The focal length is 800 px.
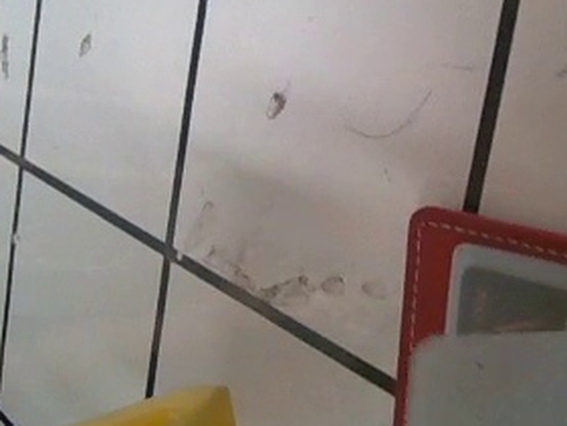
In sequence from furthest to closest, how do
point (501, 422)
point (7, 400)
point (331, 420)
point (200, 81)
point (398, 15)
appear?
point (7, 400), point (200, 81), point (331, 420), point (398, 15), point (501, 422)

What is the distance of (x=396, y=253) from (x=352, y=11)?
55 mm

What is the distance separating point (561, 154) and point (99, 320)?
177mm

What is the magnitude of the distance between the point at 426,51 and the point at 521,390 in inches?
2.73

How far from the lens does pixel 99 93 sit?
0.264m

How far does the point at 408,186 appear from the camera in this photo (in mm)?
168

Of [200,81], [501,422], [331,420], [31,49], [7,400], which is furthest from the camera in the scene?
[7,400]

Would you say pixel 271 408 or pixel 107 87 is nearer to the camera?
pixel 271 408

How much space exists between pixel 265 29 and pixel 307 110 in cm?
2.6

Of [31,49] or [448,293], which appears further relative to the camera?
[31,49]

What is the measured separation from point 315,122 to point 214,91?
1.60 inches

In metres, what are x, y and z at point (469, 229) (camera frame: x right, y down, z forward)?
(0.036, 0.003, 0.151)

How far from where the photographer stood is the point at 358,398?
0.184 metres

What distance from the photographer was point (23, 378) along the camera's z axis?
1.040ft

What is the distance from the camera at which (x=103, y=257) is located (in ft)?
0.877

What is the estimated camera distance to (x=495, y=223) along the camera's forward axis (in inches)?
5.81

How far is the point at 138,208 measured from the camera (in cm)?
25.0

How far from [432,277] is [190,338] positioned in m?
0.096

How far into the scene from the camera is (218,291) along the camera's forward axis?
0.726 feet

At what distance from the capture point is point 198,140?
22.4 cm

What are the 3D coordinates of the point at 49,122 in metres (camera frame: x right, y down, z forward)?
(-0.082, -0.033, 0.292)

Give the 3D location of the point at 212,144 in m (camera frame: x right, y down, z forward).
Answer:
(-0.019, -0.019, 0.220)
